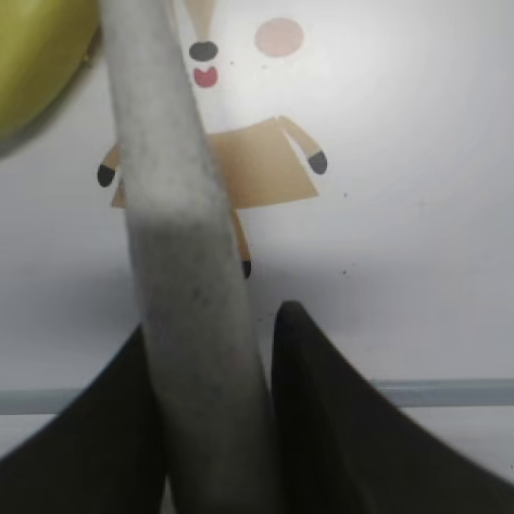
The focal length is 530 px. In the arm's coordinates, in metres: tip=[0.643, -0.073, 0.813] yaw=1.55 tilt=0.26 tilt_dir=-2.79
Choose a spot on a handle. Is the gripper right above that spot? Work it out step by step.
Handle: pixel (173, 217)
Going straight down, the gripper lands at: (227, 352)
Gap right in the image ≈ -0.007 m
Gap up in the image ≈ 0.036 m
Image right, in the arm's axes = (cos(yaw), sin(yaw)) = (cos(1.55), sin(1.55)) = (0.021, 1.000)
Image up, in the arm's axes = (-sin(yaw), cos(yaw)) = (-1.000, 0.021)
Move = gap right · image right + gap up · image up = -0.007 · (0.021, 1.000) + 0.036 · (-1.000, 0.021) = (-0.036, -0.006) m
Target = tip + move = (0.643, -0.073) + (-0.036, -0.006) = (0.607, -0.079) m
Distance to move = √((-0.036)² + (-0.006)²) = 0.036 m
Lined up (within 0.02 m)? 0.036 ≥ 0.02, so no
